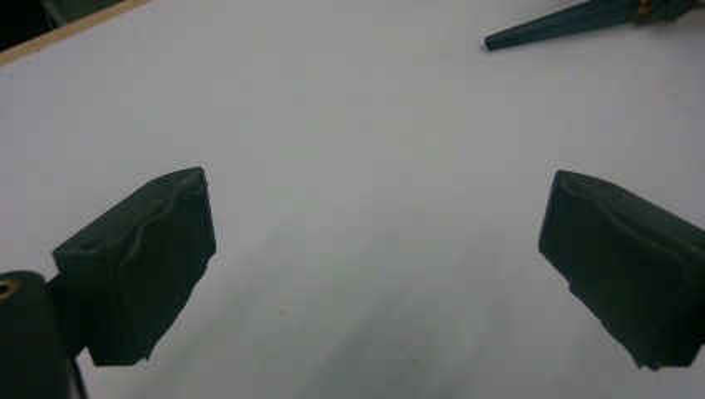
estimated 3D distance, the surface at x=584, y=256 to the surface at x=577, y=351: 63 mm
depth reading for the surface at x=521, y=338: 124 mm
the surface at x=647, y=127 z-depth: 180 mm
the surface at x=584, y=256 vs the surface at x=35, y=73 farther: the surface at x=35, y=73
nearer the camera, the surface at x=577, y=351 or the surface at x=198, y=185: the surface at x=198, y=185
